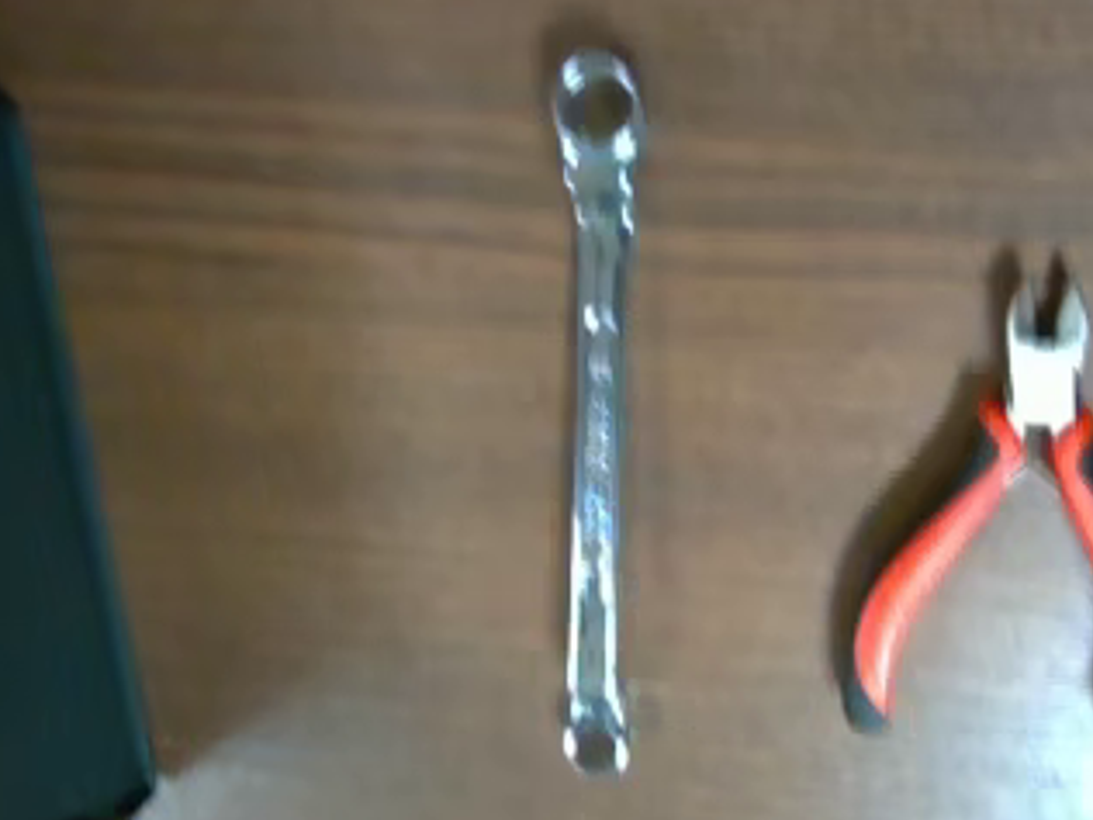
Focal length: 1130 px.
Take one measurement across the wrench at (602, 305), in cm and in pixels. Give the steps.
Physical size ≈ 17.1 cm
Edge pixels: (597, 53), (612, 772)
Size in the image = √((612 − 597)² + (772 − 53)²) = 719 px
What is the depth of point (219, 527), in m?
0.277
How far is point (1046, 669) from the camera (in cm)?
26.0
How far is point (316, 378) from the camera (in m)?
0.260
